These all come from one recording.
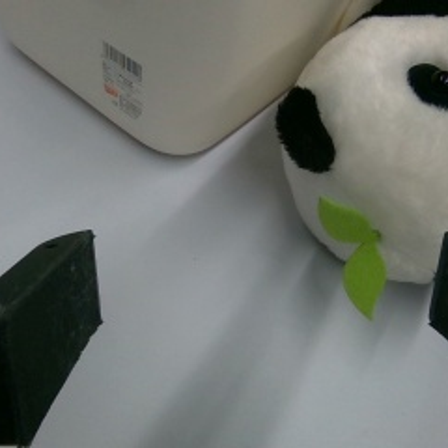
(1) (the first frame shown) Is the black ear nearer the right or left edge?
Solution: Right
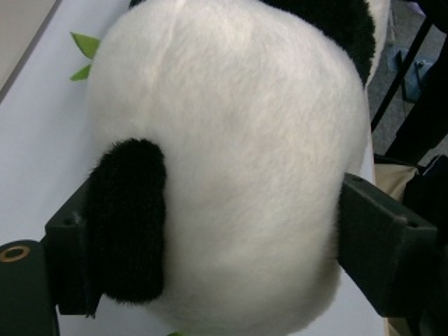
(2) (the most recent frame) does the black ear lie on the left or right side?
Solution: Left
